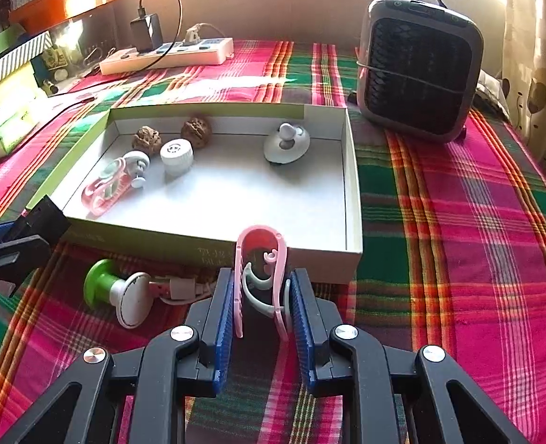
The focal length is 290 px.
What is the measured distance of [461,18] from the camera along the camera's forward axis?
16.2 centimetres

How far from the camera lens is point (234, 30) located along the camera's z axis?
0.517 meters

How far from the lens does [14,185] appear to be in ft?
0.790

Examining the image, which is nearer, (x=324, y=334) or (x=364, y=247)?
(x=324, y=334)

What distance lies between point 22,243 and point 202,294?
0.354 ft

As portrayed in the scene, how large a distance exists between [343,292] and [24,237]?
0.626 feet

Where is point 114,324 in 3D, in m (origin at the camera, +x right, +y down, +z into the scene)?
(-0.097, 0.065, 0.152)

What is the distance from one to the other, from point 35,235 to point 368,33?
296 mm

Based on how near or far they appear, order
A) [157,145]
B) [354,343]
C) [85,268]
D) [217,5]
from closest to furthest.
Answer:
[354,343] < [85,268] < [157,145] < [217,5]

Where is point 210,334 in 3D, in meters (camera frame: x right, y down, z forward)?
(-0.018, 0.033, 0.080)

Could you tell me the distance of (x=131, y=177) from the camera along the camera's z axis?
0.218 meters

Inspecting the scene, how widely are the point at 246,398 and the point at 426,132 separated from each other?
264 millimetres

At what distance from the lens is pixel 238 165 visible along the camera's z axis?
0.775 feet

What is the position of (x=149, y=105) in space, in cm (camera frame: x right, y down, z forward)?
(-11.9, -11.2, 24.8)

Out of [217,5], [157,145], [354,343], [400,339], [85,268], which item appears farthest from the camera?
[217,5]

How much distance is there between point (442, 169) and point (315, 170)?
123 mm

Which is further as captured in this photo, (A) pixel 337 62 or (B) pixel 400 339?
(A) pixel 337 62

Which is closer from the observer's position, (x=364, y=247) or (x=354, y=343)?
(x=354, y=343)

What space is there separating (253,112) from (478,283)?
227 millimetres

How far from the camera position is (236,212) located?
0.674 feet

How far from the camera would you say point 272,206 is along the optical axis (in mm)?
208

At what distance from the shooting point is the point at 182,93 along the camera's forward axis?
0.332 meters

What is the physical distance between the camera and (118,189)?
210 millimetres
